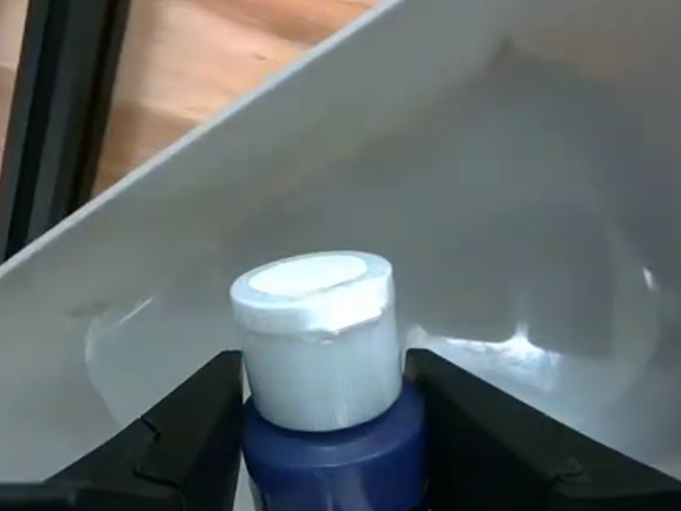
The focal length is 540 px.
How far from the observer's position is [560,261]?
0.158 meters

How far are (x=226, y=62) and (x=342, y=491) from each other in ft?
0.429

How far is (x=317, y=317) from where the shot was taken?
0.253 feet

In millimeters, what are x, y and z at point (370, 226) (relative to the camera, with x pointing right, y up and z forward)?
(8, 8, 162)

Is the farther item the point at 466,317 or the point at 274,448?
the point at 466,317

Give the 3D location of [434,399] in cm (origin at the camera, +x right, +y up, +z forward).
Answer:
(1.5, -2.4, 8.9)

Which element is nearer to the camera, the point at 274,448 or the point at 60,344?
the point at 274,448

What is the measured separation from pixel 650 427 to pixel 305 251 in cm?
11.1

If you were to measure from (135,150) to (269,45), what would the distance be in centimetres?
5.4

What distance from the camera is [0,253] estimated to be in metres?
0.160

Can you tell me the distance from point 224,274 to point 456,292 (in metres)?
0.070

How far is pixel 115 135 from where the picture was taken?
0.553 ft

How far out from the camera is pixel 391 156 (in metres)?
0.159

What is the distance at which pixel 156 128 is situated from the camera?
167 millimetres

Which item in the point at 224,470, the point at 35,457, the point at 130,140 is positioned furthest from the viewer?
the point at 130,140

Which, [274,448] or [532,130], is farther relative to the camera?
[532,130]

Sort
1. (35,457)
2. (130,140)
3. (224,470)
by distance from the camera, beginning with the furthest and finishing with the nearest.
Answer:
1. (130,140)
2. (35,457)
3. (224,470)

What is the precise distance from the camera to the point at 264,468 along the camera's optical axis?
0.263ft

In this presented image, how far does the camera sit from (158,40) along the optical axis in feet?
0.536

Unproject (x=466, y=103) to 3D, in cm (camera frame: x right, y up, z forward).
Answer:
(3.4, 4.2, 15.5)

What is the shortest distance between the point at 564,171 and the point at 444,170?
0.032 metres

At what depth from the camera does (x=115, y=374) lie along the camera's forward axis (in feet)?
0.563
